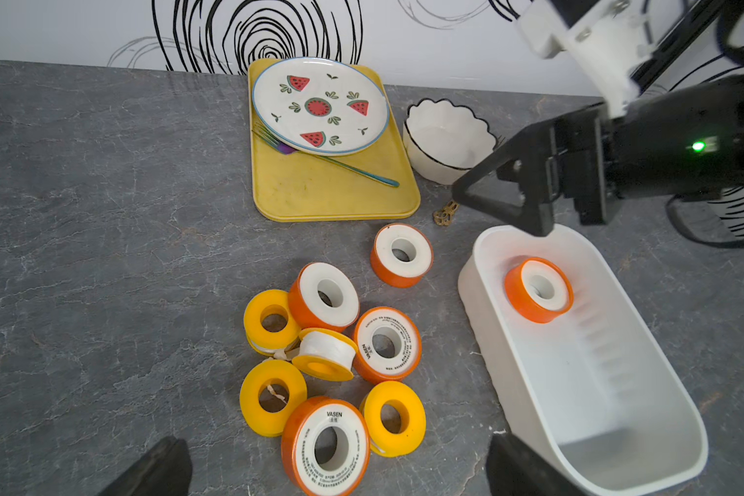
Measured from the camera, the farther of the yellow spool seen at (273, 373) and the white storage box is the white storage box.
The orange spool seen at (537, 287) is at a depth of 16 inches.
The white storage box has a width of 7 inches.
